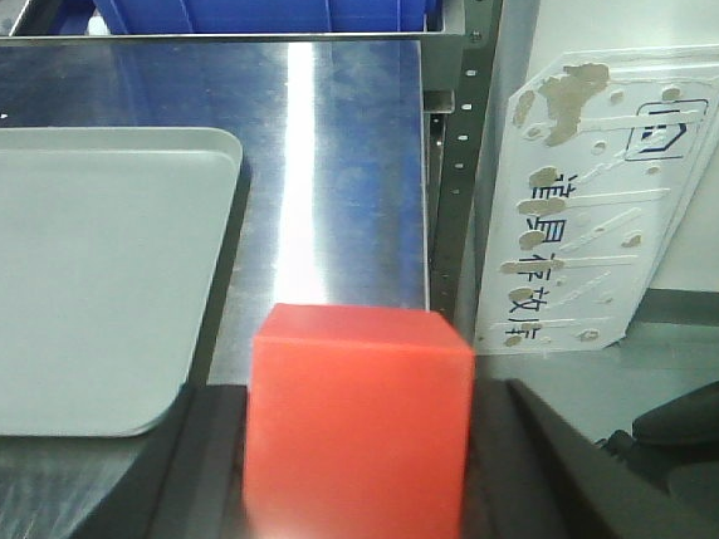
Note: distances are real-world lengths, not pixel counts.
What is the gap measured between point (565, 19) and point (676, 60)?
0.528 ft

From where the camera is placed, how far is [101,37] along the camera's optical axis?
565mm

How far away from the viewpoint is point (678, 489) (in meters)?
0.519

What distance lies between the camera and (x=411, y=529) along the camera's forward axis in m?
0.093

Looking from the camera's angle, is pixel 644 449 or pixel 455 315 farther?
pixel 455 315

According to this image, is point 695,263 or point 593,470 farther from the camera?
point 695,263

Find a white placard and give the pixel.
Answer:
[602,202]

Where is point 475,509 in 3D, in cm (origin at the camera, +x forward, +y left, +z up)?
(8.8, -1.6, -3.4)

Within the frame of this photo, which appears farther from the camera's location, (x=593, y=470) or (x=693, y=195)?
(x=693, y=195)

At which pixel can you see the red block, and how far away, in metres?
(360, 447), 0.090 metres

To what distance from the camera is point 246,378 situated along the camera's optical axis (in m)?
0.333

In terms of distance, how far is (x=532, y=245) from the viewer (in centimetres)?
101.6

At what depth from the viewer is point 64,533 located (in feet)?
0.949

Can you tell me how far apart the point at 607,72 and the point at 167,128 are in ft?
1.963

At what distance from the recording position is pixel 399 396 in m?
0.090

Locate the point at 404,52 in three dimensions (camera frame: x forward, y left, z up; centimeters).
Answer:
(54.0, -4.0, 19.1)

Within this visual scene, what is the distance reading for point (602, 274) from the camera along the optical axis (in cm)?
107.5

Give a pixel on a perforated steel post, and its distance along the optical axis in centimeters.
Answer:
[456,163], 85.4 centimeters

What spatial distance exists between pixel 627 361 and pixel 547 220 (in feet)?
1.374

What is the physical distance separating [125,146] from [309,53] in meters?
0.186
